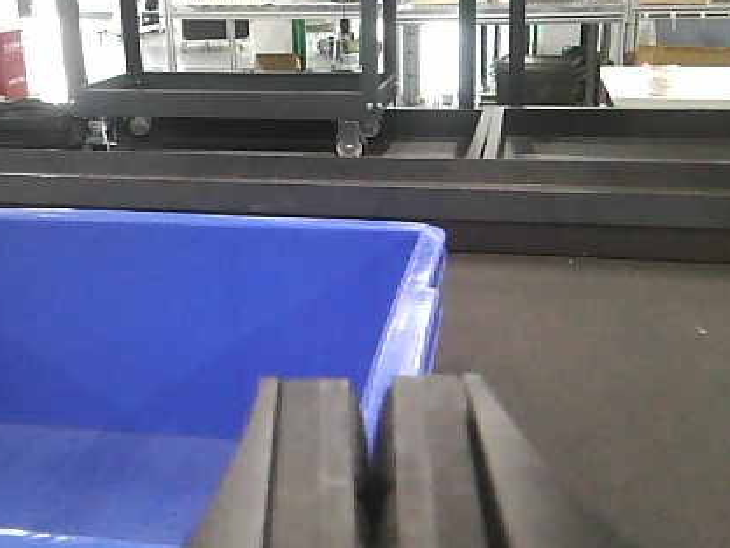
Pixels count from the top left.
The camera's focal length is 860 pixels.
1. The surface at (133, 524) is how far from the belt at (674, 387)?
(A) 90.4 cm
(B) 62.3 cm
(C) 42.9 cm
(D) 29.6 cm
(C)
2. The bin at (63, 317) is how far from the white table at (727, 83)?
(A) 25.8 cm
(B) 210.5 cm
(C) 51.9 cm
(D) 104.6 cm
(B)
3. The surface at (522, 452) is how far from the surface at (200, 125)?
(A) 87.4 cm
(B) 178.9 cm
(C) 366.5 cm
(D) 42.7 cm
(B)
